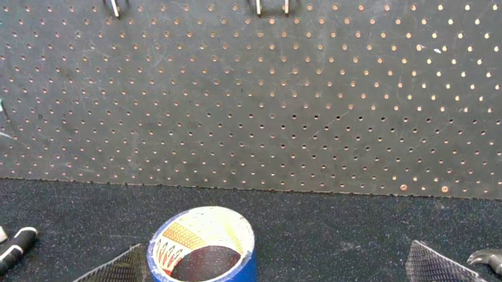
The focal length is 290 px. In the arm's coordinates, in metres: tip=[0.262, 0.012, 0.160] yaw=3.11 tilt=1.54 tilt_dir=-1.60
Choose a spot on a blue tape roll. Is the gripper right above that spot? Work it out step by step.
Blue tape roll: at (204, 256)
Going straight down, the gripper lands: below the image
Offset right in the image ≈ -0.077 m
Offset up in the image ≈ 0.131 m
Image right, in the arm's axes = (cos(yaw), sin(yaw)) = (cos(3.11), sin(3.11)) = (-1.000, 0.032)
Image up, in the arm's axes = (-sin(yaw), cos(yaw)) = (-0.032, -1.000)
Move = offset right × image right + offset up × image up = -0.077 × (-1.000, 0.032) + 0.131 × (-0.032, -1.000) = (0.073, -0.133) m
Target = tip + move = (0.262, 0.012) + (0.073, -0.133) = (0.335, -0.121) m
Length of the move = √(0.073² + (-0.133)²) = 0.152 m
Lined up (within 0.02 m)? 0.152 ≥ 0.02, so no
